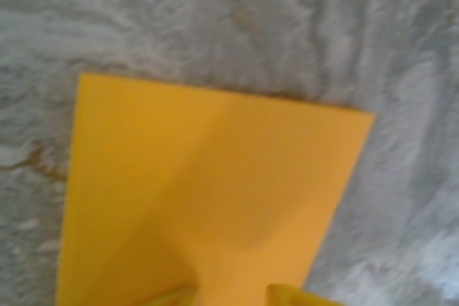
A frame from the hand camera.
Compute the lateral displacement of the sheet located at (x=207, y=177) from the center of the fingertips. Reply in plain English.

6 mm to the left to line up with the sheet located at (x=207, y=177).

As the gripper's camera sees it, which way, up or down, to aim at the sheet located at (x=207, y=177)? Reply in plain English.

It's up.

